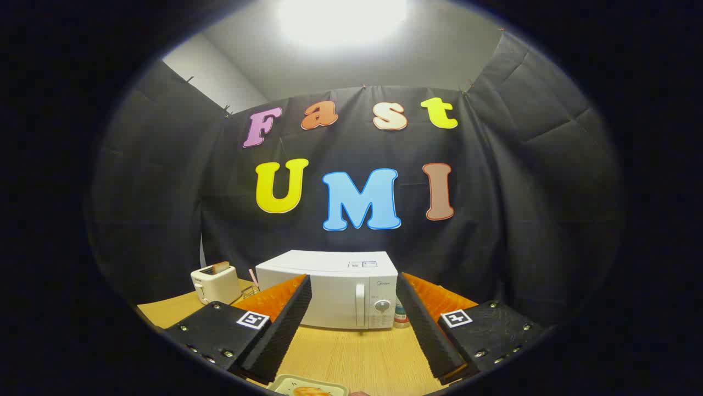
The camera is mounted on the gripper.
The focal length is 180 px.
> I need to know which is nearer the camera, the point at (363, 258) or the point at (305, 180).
The point at (363, 258)
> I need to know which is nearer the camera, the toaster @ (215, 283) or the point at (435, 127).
The toaster @ (215, 283)
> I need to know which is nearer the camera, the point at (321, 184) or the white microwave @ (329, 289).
The white microwave @ (329, 289)
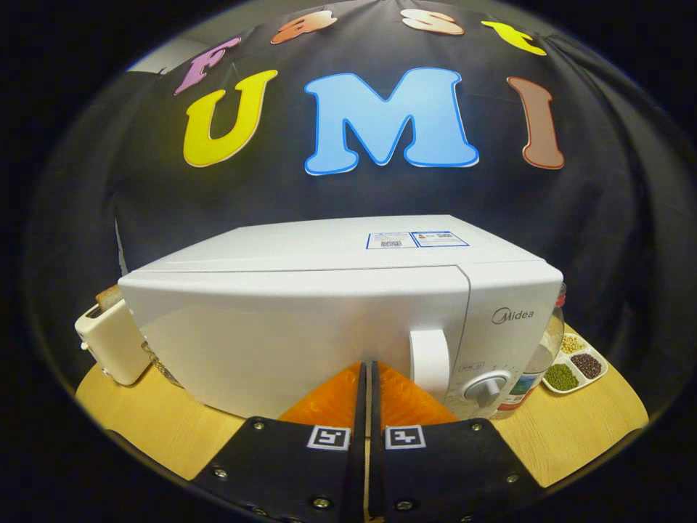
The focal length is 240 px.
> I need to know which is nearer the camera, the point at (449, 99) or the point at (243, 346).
The point at (243, 346)
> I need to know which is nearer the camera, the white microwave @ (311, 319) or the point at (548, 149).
The white microwave @ (311, 319)
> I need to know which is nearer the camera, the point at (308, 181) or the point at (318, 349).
The point at (318, 349)
